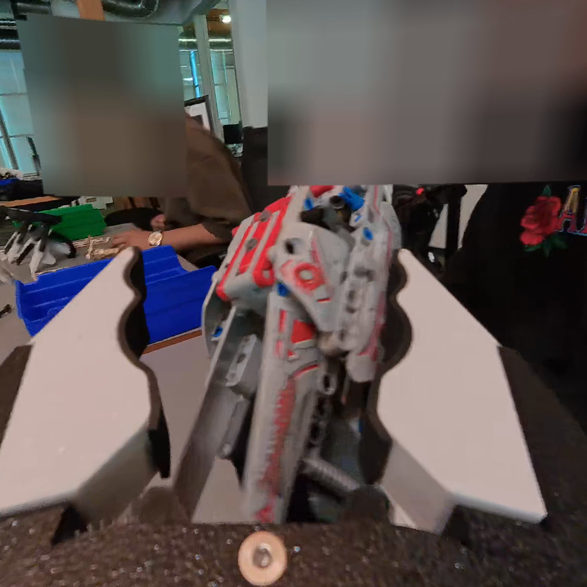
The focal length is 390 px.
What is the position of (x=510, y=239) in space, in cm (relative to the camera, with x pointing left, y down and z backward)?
(-21.6, -5.6, -41.4)

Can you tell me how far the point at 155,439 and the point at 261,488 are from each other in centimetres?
7.5

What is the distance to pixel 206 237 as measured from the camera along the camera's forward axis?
1.083 m

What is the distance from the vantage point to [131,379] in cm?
7.8

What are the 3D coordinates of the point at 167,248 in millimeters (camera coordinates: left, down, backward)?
(258, -93, -770)

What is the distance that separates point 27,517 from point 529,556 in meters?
0.072

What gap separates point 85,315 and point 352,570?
8.0 cm

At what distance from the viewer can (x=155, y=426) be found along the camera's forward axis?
0.069 m

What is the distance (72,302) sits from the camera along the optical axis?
0.322 feet

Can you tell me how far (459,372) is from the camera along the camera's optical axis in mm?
86

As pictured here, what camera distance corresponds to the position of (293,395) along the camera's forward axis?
0.134 meters

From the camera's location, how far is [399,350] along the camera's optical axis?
97 mm

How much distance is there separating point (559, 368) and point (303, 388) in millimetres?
324

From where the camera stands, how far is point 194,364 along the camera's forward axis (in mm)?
539

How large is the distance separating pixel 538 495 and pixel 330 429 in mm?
87

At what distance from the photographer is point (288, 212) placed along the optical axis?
14.1 centimetres

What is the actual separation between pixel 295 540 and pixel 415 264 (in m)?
0.091

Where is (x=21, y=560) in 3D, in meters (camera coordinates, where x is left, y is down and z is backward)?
(0.037, 0.036, -0.051)
